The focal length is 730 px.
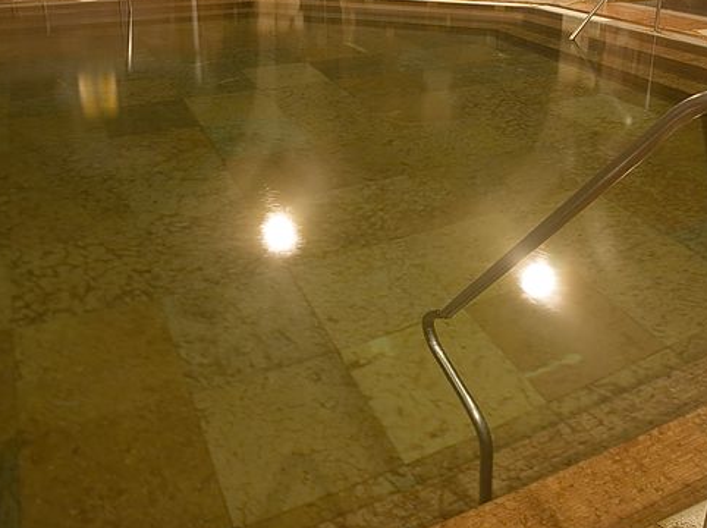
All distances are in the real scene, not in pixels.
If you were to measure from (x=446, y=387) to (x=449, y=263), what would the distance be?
749mm

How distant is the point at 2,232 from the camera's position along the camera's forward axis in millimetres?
3119

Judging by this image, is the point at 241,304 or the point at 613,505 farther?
the point at 241,304

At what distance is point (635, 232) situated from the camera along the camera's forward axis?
10.3 feet

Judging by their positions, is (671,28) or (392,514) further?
(671,28)

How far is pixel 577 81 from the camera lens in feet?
17.5

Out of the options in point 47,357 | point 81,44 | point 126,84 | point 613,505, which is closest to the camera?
point 613,505

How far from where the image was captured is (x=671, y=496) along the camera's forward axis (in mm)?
1606

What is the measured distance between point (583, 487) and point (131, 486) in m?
1.10

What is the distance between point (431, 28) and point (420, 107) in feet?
10.2

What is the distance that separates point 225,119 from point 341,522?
3198mm

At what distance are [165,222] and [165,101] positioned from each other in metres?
1.93

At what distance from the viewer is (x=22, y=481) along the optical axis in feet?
6.29

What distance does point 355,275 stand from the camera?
2.83 metres

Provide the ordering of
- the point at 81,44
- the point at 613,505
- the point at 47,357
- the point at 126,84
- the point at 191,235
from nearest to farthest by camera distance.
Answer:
the point at 613,505 → the point at 47,357 → the point at 191,235 → the point at 126,84 → the point at 81,44

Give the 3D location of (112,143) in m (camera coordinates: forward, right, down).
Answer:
(4.11, -1.35, -0.68)

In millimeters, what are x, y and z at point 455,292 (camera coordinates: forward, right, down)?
(2722, 378, 100)

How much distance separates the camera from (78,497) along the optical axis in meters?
1.88

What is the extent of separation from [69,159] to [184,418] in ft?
7.39

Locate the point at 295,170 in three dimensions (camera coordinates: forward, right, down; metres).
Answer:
(3.76, -0.30, -0.48)

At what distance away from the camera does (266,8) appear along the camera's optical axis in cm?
857

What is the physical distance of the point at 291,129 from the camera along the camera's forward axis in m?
4.34

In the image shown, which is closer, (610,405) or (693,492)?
(693,492)
